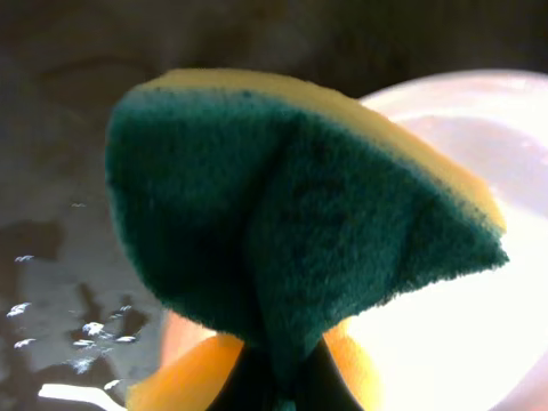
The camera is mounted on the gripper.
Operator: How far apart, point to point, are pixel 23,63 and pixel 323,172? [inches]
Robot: roughly 3.5 inches
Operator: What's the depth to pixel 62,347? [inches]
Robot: roughly 5.2 inches
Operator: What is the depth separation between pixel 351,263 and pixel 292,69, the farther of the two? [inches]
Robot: roughly 1.5 inches
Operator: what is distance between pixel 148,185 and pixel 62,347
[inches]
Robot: roughly 3.7 inches
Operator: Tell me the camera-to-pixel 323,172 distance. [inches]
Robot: roughly 2.6 inches
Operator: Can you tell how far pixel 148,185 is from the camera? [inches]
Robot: roughly 2.9 inches
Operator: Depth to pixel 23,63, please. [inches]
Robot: roughly 4.0 inches
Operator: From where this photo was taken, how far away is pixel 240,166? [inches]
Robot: roughly 2.8 inches
